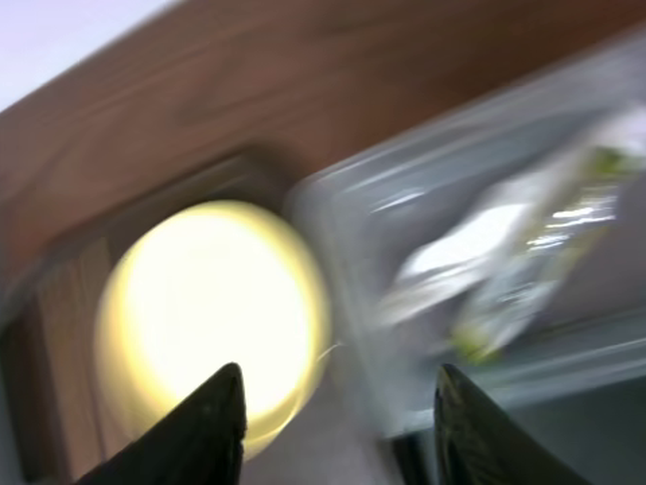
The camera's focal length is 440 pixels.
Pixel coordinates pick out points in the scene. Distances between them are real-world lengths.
the point at (298, 326) ↔ the point at (392, 154) distance: 0.14 metres.
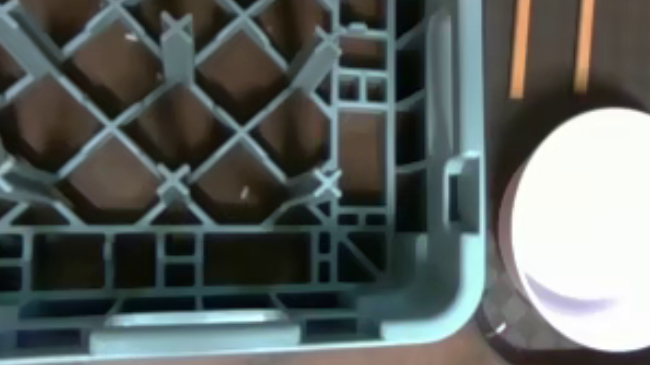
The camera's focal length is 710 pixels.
the point at (230, 44) ↔ the point at (554, 342) distance: 0.22 metres.
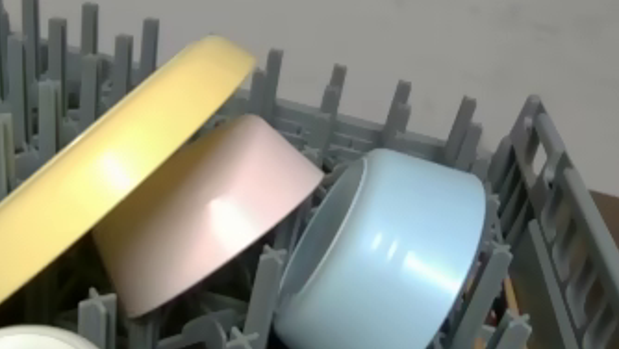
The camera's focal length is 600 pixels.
the point at (212, 257) ↔ the point at (28, 171) distance: 0.21 metres.
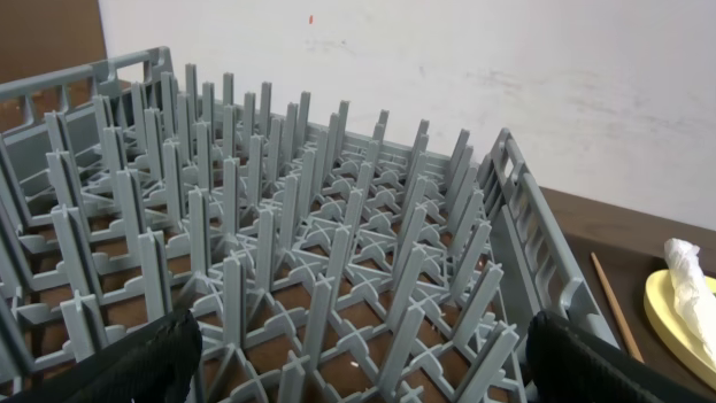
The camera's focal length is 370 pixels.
the point at (0, 315) ↔ the point at (449, 386) distance: 0.26 metres.
